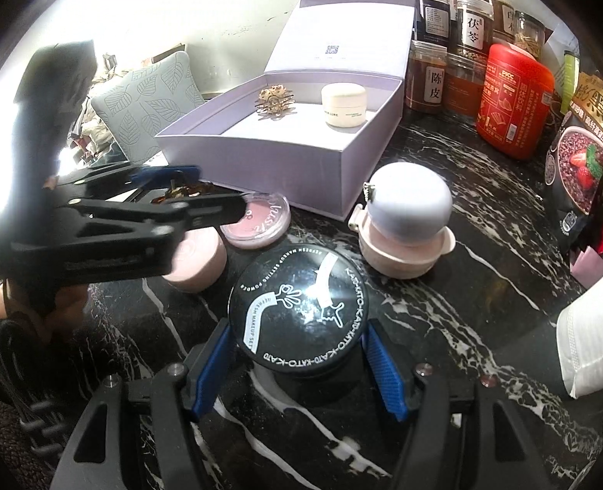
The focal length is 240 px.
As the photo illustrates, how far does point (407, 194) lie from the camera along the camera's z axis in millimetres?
111

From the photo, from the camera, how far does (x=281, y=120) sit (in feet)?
0.983

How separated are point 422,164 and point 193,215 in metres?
0.216

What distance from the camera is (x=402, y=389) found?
0.063 meters

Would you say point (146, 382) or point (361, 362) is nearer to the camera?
point (146, 382)

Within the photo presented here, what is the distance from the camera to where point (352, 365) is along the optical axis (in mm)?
115

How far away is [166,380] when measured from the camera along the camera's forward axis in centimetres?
6.3

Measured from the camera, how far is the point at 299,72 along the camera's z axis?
0.972 feet

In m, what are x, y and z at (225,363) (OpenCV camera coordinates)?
(-0.034, 0.053, 0.094)

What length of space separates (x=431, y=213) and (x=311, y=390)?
0.111 metres

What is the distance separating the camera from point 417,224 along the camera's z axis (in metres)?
0.110

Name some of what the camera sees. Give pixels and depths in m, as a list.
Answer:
- black powder jar (299, 305): 0.106 m

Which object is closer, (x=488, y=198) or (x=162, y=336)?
(x=162, y=336)

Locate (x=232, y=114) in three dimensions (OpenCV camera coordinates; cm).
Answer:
(-10.1, -19.4, 30.3)

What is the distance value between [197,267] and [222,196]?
0.049 m

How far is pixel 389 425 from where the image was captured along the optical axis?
91 mm

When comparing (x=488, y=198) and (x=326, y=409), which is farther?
(x=488, y=198)

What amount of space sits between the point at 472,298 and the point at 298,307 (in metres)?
0.117
